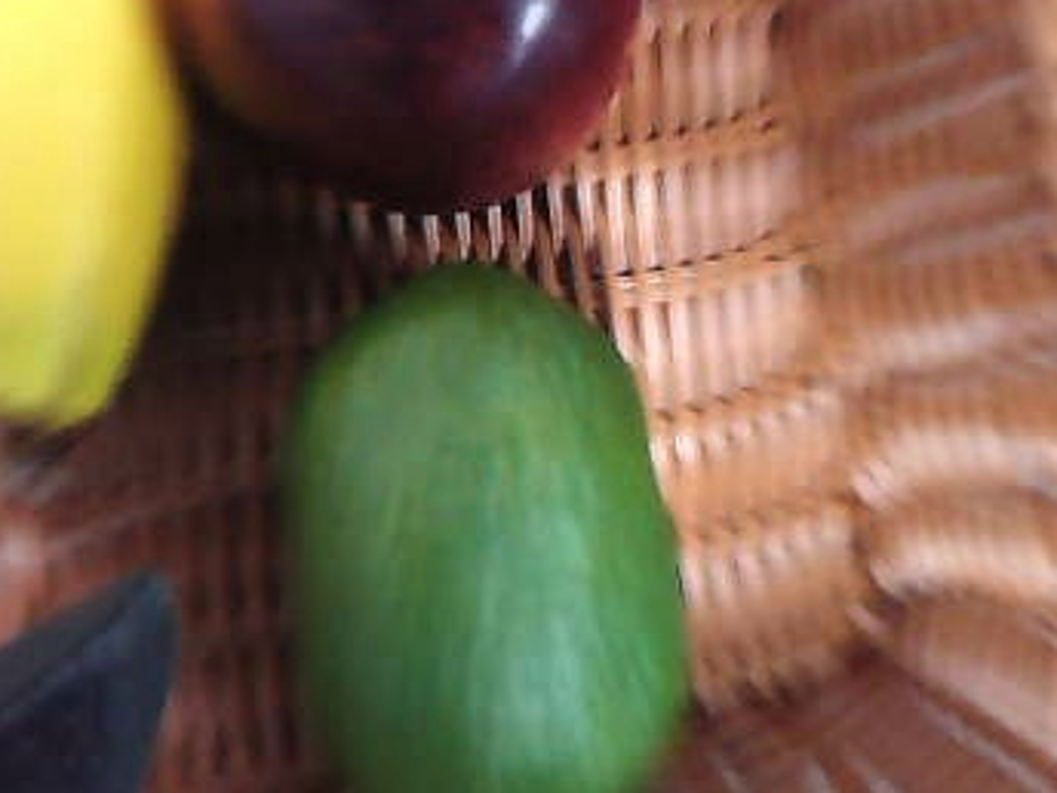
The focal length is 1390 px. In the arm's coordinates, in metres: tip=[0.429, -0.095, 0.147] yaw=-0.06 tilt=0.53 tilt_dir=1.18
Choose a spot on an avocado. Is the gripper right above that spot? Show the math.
Avocado: at (483, 554)
Where the gripper would land: (624, 562)
Gap right in the image: about -0.017 m
Gap up in the image: about 0.001 m
Image right, in the arm's axes = (cos(yaw), sin(yaw)) = (cos(-0.06), sin(-0.06)) = (0.998, -0.060)
Image up, in the arm's axes = (-sin(yaw), cos(yaw)) = (0.060, 0.998)
Move = gap right * image right + gap up * image up = -0.017 * (0.998, -0.060) + 0.001 * (0.060, 0.998) = (-0.017, 0.002) m
Goal = tip + move = (0.429, -0.095) + (-0.017, 0.002) = (0.412, -0.093) m
Distance to move = sqrt((-0.017)^2 + 0.002^2) = 0.017 m
Lined up (within 0.02 m)? 0.017 < 0.02, so yes
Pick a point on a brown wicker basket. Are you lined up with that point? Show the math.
Brown wicker basket: at (861, 235)
Where the gripper would land: (624, 562)
Gap right in the image: about 0.049 m
Gap up in the image: about 0.052 m
Image right, in the arm's axes = (cos(yaw), sin(yaw)) = (cos(-0.06), sin(-0.06)) = (0.998, -0.060)
Image up, in the arm's axes = (-sin(yaw), cos(yaw)) = (0.060, 0.998)
Move = gap right * image right + gap up * image up = 0.049 * (0.998, -0.060) + 0.052 * (0.060, 0.998) = (0.052, 0.049) m
Goal = tip + move = (0.429, -0.095) + (0.052, 0.049) = (0.481, -0.046) m
Distance to move = sqrt(0.052^2 + 0.049^2) = 0.071 m
Lined up (within 0.02 m)? 0.071 >= 0.02, so no
